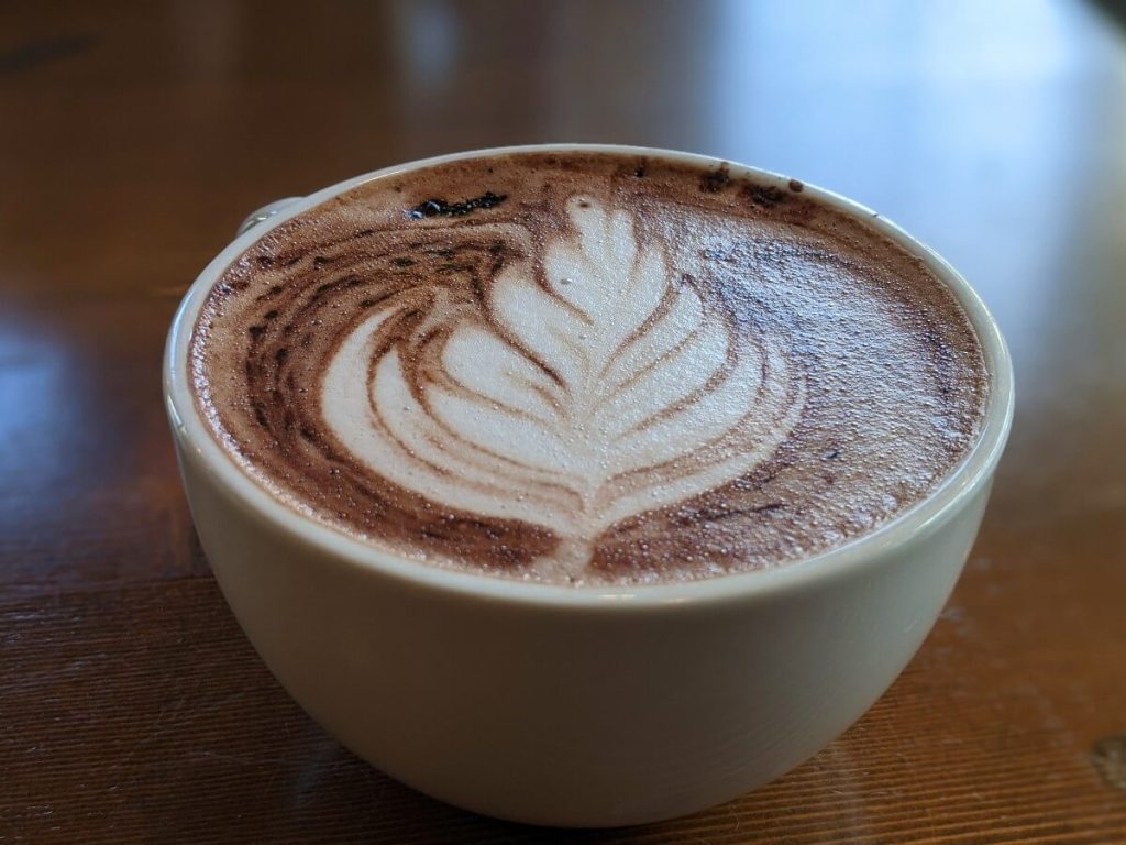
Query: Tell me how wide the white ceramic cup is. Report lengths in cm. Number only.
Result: 9.0
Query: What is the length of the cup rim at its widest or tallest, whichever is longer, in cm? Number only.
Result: 11.0
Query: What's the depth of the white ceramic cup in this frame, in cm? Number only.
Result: 20.7
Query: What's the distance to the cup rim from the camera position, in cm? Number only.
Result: 20.5
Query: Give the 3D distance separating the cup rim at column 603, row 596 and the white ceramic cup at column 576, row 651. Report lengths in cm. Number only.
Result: 0.8
